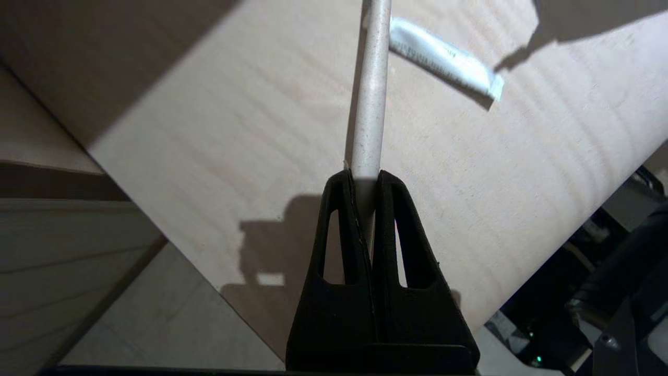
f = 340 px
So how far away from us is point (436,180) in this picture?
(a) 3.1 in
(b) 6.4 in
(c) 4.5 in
(b)
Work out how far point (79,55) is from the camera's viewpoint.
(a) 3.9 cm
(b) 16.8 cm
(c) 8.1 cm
(b)
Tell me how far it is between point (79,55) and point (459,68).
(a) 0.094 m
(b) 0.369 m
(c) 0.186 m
(c)
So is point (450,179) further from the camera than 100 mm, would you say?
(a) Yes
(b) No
(a)
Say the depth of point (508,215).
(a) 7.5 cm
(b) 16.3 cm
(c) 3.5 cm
(b)
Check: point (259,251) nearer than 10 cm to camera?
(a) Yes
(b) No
(b)
